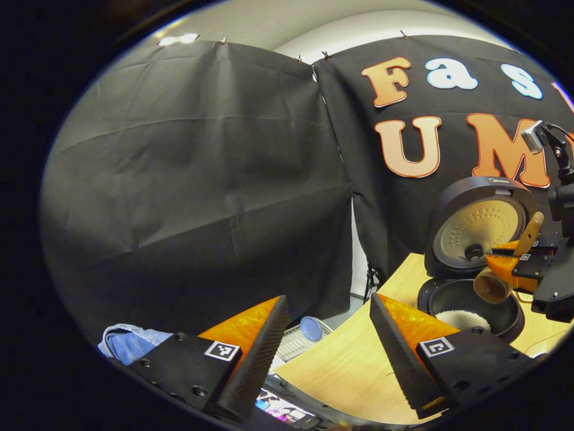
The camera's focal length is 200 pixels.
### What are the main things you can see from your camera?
Gripper fingers, black curtains, wall letters, wooden table, open rice cooker, another robot gripper

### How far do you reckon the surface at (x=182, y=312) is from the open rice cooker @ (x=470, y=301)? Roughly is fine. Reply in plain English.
About 83 cm.

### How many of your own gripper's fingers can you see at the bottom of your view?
You can see two of your own gripper's fingers.

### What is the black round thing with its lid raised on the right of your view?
It is an open rice cooker.

